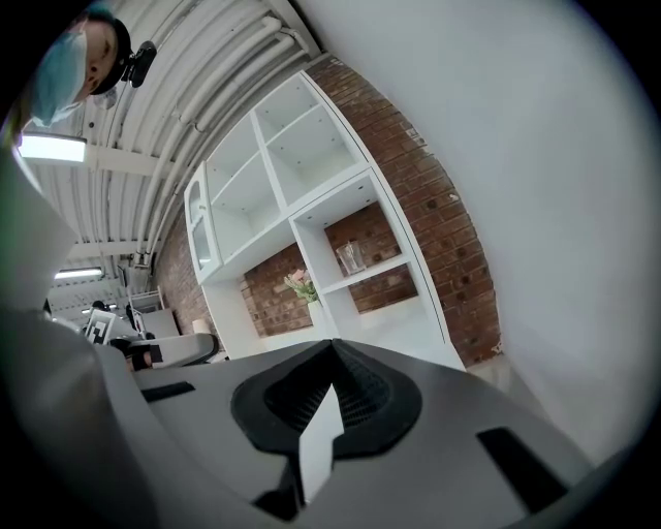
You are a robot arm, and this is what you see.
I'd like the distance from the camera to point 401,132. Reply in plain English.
Roughly 58.7 cm.
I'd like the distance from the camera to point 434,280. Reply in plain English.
Roughly 60.2 cm.
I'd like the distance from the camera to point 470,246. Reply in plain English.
Roughly 53.3 cm.
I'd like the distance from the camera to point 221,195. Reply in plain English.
Roughly 62.9 cm.
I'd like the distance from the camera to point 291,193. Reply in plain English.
Roughly 53.7 cm.
